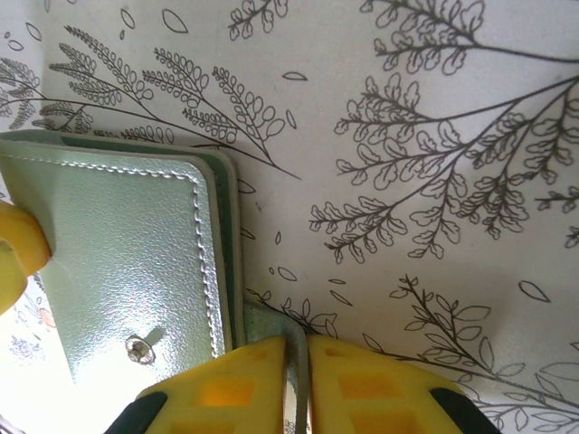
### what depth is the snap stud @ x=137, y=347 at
Somewhere near 10.4 centimeters.

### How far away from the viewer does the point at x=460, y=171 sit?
Close to 6.0 centimeters.

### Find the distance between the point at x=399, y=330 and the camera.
7.8 centimeters, roughly.

